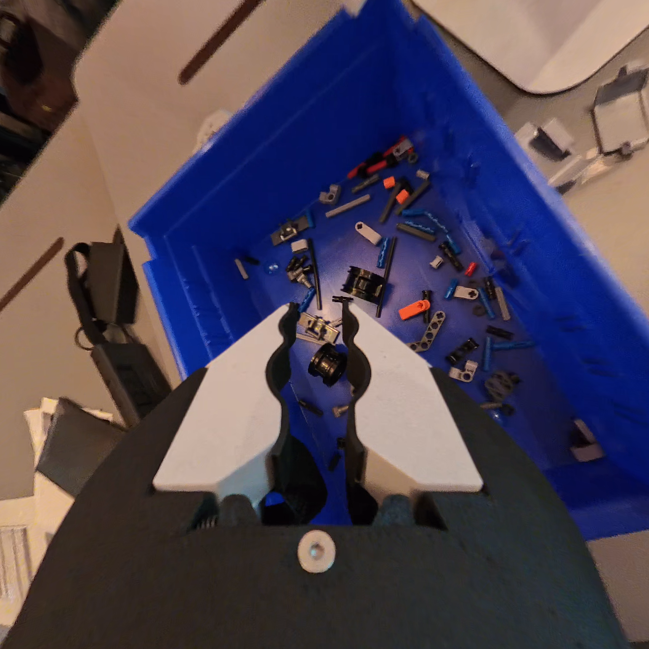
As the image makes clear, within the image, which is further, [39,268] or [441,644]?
[39,268]

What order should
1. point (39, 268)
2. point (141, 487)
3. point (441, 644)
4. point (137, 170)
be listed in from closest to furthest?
point (441, 644), point (141, 487), point (137, 170), point (39, 268)

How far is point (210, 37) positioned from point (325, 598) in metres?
0.472

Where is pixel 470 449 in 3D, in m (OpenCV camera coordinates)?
(0.033, 0.029, 0.069)

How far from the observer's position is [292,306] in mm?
133

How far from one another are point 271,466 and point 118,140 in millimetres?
487

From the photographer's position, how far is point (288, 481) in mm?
158

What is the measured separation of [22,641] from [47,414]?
0.600 metres

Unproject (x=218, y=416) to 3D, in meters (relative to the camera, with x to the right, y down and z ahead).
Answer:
(-0.027, 0.024, 0.076)

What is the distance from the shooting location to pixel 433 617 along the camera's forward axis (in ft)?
0.133

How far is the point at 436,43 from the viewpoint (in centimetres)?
14.7

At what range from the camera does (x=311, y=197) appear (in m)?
0.273

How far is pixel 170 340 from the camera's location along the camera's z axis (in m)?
0.202

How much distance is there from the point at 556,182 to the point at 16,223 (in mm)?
749

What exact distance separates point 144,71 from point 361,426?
1.651ft

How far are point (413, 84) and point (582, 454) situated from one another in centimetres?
24.3

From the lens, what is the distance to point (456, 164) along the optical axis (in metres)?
0.188

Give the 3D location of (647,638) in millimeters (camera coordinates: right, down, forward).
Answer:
(191, 188, 177)

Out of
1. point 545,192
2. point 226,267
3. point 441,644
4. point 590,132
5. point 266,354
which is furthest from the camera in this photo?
point 226,267

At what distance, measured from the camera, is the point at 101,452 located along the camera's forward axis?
1.292 ft

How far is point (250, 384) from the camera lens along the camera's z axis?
8.6 centimetres

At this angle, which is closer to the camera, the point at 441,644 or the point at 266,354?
the point at 441,644

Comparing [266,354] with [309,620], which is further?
[266,354]
